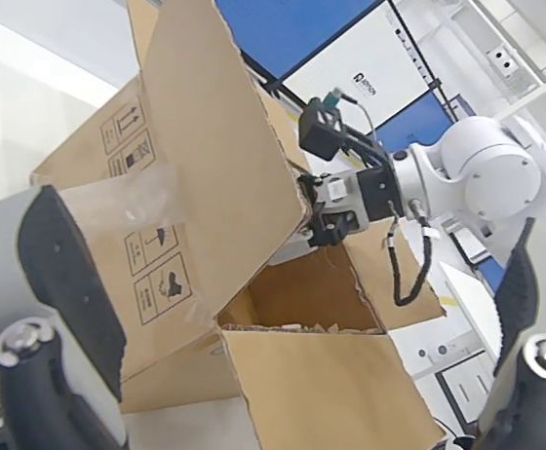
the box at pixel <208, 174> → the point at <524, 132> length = 12.4 inches
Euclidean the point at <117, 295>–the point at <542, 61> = 298.5 inches
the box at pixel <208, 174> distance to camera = 12.0 inches
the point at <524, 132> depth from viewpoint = 17.0 inches
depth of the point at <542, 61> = 249.5 inches
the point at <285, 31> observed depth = 121.2 inches
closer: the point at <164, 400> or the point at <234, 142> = the point at <234, 142>
